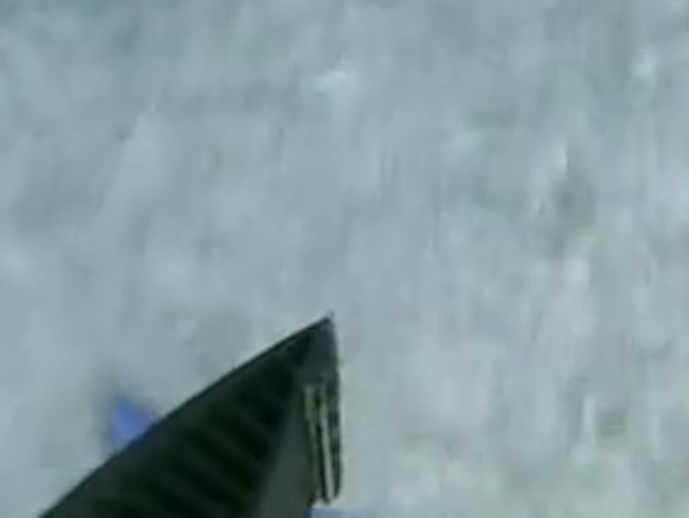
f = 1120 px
From where this photo was taken, how far away is the spot at pixel (13, 373)? In cm, please. Just the number.
=> 18.6
how about the spot at pixel (125, 477), is it farther than 20 cm from the camera
=> no
What's the depth to the spot at pixel (92, 194)? In cm, please. Just the number.
=> 17.2
Tell me the distance between the camera and the spot at pixel (472, 38). In cm, please. Just the number.
=> 15.9
How far is the spot at pixel (581, 73) from where the picture was taken? In cm, please. Just the number.
=> 16.1
